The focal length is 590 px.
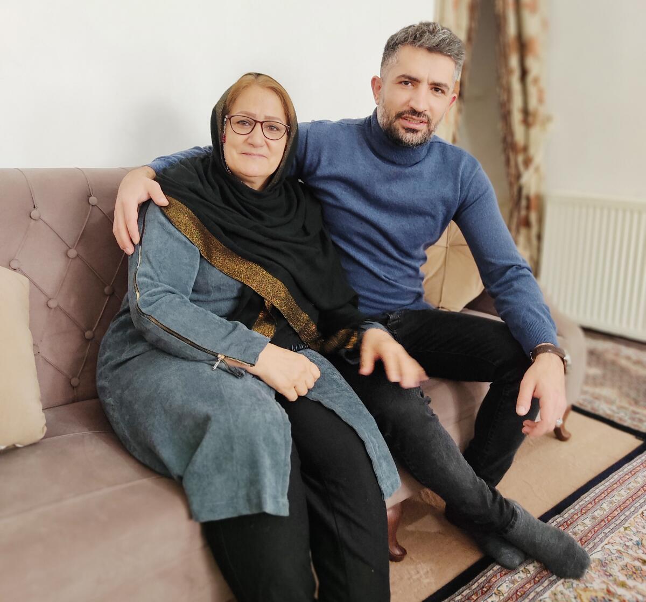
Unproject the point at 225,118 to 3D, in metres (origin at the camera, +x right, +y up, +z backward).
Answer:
(-0.23, 0.44, -1.41)

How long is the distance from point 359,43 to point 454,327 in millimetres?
1237

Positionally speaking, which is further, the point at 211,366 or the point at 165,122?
the point at 165,122

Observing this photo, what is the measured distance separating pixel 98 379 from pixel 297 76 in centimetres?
130

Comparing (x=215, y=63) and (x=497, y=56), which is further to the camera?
(x=497, y=56)

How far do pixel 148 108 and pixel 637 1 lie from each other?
2480 millimetres

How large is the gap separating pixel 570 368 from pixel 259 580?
51.4 inches

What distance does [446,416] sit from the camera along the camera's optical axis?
157cm

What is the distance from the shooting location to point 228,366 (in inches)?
48.6

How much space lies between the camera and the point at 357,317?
4.94ft

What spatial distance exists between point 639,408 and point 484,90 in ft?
6.93

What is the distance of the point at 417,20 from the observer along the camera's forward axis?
7.78 ft

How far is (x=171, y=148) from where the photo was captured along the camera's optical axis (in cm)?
189

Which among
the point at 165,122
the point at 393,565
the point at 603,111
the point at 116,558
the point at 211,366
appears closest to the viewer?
the point at 116,558

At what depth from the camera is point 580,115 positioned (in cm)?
319

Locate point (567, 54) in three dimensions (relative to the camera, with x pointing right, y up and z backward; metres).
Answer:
(1.33, 1.34, -3.18)

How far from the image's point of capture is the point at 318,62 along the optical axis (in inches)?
84.3

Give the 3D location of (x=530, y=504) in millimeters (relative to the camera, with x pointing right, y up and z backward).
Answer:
(625, -613, -1769)

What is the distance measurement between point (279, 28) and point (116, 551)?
170 centimetres

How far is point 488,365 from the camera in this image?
1.55 meters

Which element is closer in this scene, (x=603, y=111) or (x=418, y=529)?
(x=418, y=529)

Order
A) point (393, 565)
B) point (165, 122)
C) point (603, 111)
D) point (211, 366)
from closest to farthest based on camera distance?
point (211, 366)
point (393, 565)
point (165, 122)
point (603, 111)

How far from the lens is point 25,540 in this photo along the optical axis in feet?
3.22
